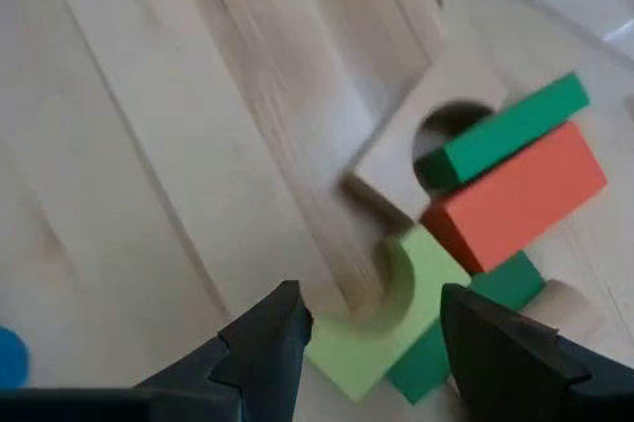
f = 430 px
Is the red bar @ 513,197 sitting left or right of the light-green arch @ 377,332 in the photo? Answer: Right
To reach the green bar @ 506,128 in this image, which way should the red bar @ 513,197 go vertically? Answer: Up
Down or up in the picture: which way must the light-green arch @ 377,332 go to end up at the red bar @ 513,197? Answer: Up
